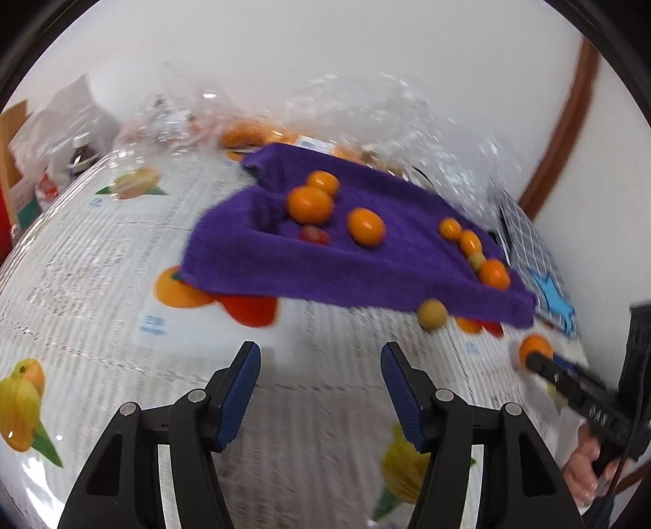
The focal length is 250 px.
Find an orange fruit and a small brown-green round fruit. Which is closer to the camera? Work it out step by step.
Orange fruit: pixel (308, 204), depth ≈ 20.9 cm
Small brown-green round fruit: pixel (432, 313), depth ≈ 17.9 cm
Comparison: 17.9 < 20.9
Closer to the camera: small brown-green round fruit
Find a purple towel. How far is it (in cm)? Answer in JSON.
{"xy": [245, 247], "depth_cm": 14.5}
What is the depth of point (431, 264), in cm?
25.4
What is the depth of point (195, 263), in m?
0.144
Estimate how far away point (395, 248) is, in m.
0.249
